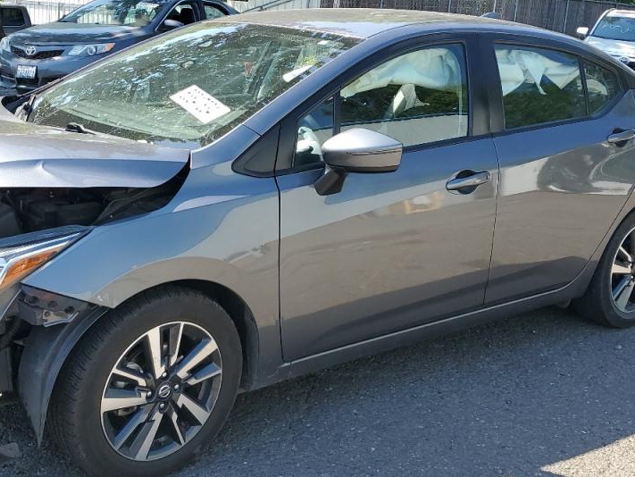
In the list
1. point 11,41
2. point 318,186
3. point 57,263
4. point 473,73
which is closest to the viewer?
point 57,263

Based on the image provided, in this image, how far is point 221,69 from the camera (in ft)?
13.7

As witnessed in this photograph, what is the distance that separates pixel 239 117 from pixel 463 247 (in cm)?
124

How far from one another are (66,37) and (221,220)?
448 inches

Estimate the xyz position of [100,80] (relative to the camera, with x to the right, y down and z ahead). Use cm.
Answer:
(-108, -79, 452)

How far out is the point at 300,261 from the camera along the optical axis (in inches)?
143

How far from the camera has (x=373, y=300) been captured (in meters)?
3.97

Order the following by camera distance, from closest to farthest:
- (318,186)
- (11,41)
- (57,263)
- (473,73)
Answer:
(57,263) < (318,186) < (473,73) < (11,41)

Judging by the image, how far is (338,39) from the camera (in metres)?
4.10

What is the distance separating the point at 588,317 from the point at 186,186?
2.93 meters

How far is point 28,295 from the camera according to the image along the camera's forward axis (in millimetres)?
2977

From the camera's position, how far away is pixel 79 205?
132 inches

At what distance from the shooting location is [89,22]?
49.0 feet

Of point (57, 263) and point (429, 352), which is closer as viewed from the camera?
point (57, 263)

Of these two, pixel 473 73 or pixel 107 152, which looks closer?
pixel 107 152

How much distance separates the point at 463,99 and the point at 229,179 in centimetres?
139

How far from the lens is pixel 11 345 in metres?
3.16

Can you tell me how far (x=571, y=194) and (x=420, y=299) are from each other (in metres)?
1.10

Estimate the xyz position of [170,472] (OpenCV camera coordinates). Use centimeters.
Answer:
(-57, 90, 346)

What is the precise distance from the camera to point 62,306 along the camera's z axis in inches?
119

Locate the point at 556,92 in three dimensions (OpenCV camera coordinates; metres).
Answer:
(1.23, -0.75, 4.79)

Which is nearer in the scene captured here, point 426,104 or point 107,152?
point 107,152

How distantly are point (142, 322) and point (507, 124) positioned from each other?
84.9 inches
